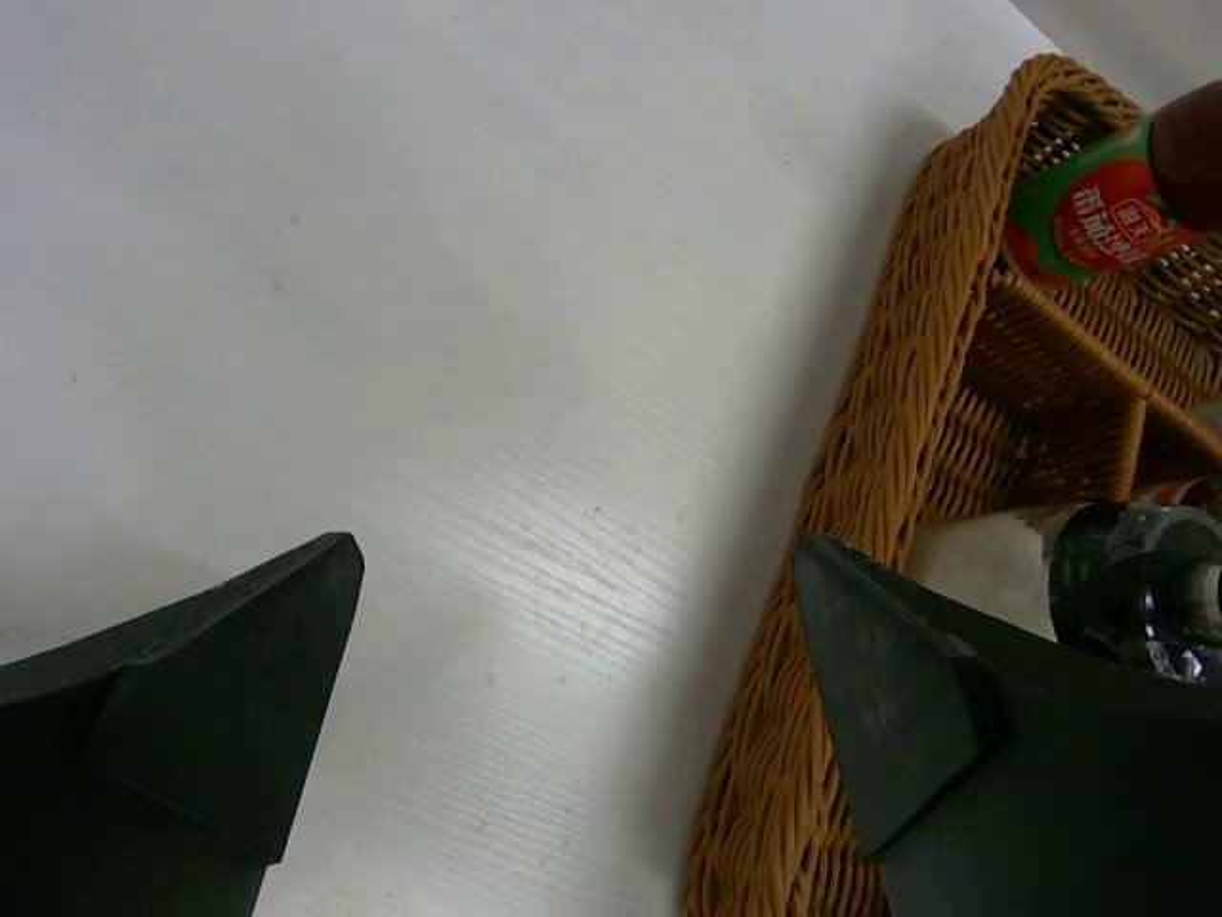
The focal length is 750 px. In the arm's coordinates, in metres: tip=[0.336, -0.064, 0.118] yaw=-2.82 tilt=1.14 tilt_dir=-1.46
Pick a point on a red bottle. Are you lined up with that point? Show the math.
Red bottle: pixel (1138, 191)
Spot straight below the gripper: (453, 582)
Error right in the picture ≈ 0.234 m
Error up in the picture ≈ 0.145 m
Picture right, in the arm's axes = (cos(yaw), sin(yaw)) = (cos(-2.82), sin(-2.82)) = (-0.949, -0.316)
Picture up, in the arm's axes = (-sin(yaw), cos(yaw)) = (0.316, -0.949)
Move = error right · picture right + error up · picture up = 0.234 · (-0.949, -0.316) + 0.145 · (0.316, -0.949) = (-0.176, -0.212) m
Goal = tip + move = (0.336, -0.064) + (-0.176, -0.212) = (0.160, -0.276) m
Distance to move = √((-0.176)² + (-0.212)²) = 0.276 m
Lined up (within 0.02 m)? 0.276 ≥ 0.02, so no
